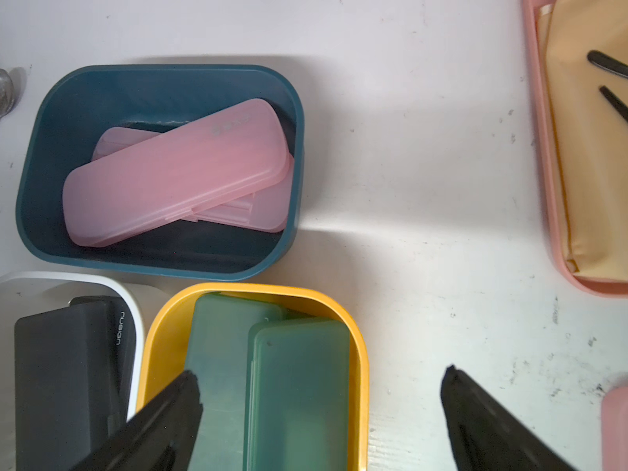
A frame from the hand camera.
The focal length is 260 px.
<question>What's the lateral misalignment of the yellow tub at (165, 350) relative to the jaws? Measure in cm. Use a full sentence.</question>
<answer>Laterally, the yellow tub at (165, 350) lies away from the gripper tips by 11.9 cm to the left.</answer>
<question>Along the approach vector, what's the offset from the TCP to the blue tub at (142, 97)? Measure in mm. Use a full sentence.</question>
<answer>Projected onto the approach axis, the distance from the fingertips to the blue tub at (142, 97) comes to 237 mm.</answer>
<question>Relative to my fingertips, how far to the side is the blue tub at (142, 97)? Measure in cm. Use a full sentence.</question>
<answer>The horizontal offset in the image from the tool tip to the blue tub at (142, 97) is 18.5 cm to the left.</answer>
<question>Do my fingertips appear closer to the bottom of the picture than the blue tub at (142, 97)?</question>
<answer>Yes.</answer>
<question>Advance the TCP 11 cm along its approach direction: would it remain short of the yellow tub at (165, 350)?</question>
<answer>No</answer>
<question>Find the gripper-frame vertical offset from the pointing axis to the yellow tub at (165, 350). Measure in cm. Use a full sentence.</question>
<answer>The up/down offset of the yellow tub at (165, 350) from the tool axis, in the end effector's frame, is 7.8 cm down.</answer>
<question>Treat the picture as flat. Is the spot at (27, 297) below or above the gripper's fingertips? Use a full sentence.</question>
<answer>The spot at (27, 297) appears above the gripper's fingertips in the picture.</answer>
